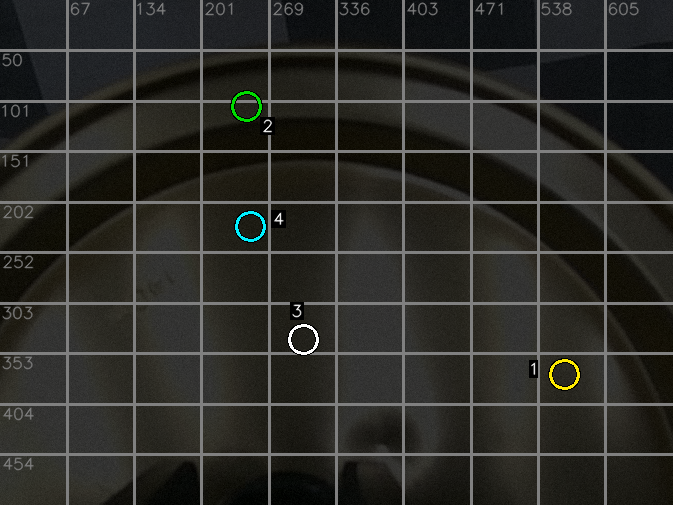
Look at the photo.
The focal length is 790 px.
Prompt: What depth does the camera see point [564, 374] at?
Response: 14.8 cm

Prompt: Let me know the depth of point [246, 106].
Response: 15.5 cm

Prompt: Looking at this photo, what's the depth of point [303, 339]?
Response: 15.1 cm

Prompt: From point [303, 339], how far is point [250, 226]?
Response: 2.5 cm

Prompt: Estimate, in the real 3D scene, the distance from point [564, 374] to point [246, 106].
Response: 8.0 cm

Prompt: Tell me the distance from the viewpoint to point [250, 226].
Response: 15.6 cm

